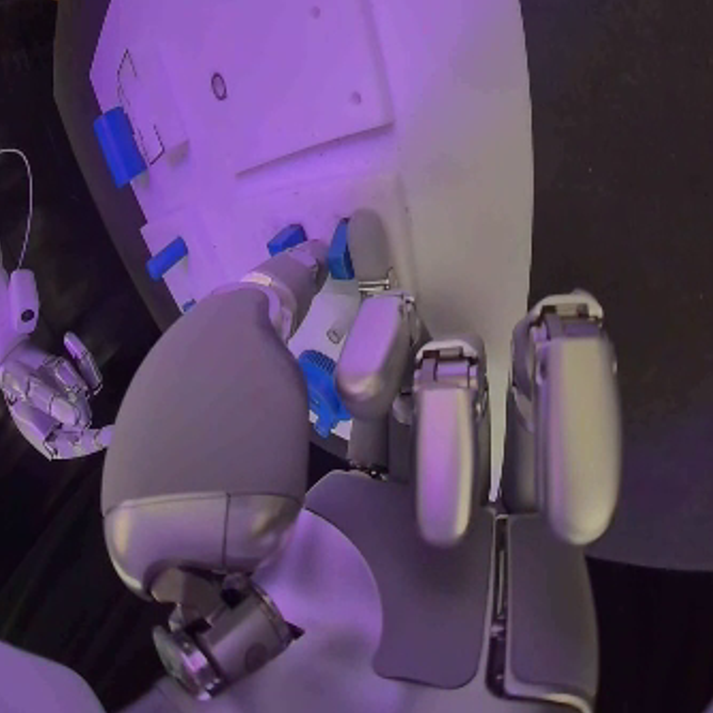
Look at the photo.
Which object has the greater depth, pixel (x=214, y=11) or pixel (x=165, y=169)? pixel (x=165, y=169)
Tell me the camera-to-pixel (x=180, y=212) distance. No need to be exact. approx. 20cm
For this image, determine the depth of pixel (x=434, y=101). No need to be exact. approx. 8cm
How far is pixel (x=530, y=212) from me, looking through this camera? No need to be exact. approx. 9cm
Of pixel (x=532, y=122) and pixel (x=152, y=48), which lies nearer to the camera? pixel (x=532, y=122)
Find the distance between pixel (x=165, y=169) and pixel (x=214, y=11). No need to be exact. approx. 14cm
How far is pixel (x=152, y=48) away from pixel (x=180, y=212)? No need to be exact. approx. 11cm
